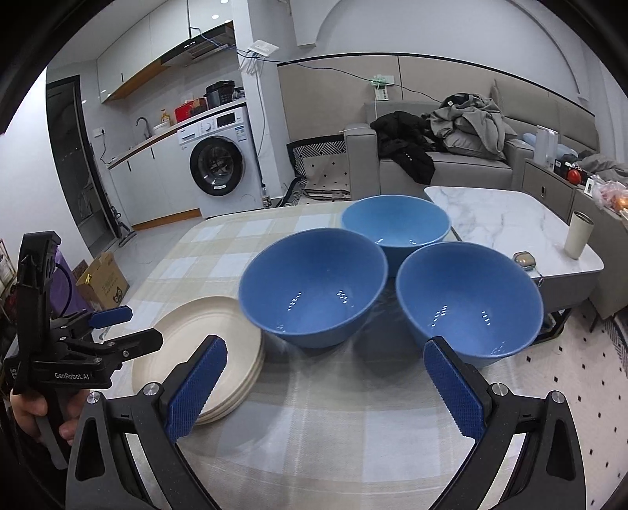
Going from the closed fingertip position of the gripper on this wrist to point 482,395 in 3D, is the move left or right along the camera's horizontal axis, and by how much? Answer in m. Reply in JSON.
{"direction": "right", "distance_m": 0.052}

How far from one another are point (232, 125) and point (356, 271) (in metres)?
1.824

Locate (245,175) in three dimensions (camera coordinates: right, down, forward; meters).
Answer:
(-0.662, -0.783, 1.798)

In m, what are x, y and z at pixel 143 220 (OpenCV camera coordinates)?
(-2.218, -0.615, 2.276)

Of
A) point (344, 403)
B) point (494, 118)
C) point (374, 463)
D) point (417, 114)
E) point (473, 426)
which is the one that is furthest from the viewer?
point (417, 114)

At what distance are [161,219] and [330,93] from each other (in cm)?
227.0

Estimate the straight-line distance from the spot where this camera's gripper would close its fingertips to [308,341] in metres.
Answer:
0.125

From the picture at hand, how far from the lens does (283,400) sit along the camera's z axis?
0.255 meters

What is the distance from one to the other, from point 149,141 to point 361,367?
270.3 cm

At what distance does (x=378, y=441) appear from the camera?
202mm

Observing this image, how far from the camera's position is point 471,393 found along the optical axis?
63 millimetres

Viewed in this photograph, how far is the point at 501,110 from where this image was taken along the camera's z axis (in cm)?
147.1

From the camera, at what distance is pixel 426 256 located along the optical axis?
0.989ft

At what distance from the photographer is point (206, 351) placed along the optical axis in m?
0.087

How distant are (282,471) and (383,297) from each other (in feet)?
0.931

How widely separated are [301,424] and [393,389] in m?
0.113

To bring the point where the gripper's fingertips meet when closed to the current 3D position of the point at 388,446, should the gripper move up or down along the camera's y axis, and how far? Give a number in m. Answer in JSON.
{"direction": "down", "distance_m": 0.147}

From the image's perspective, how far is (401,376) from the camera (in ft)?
0.861

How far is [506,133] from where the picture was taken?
50.45 inches

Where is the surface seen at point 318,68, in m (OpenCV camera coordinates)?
(-0.064, -1.924, 1.684)

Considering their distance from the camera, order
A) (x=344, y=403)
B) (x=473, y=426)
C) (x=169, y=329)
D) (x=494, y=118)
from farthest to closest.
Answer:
(x=494, y=118)
(x=169, y=329)
(x=344, y=403)
(x=473, y=426)

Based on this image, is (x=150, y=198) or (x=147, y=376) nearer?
(x=147, y=376)

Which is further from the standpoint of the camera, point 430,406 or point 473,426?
point 430,406

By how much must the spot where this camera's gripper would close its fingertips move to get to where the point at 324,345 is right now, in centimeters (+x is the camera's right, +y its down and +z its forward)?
(-0.2, 5.1, 14.3)

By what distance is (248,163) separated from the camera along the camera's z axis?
1.731m

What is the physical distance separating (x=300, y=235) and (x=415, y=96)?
7.573 feet
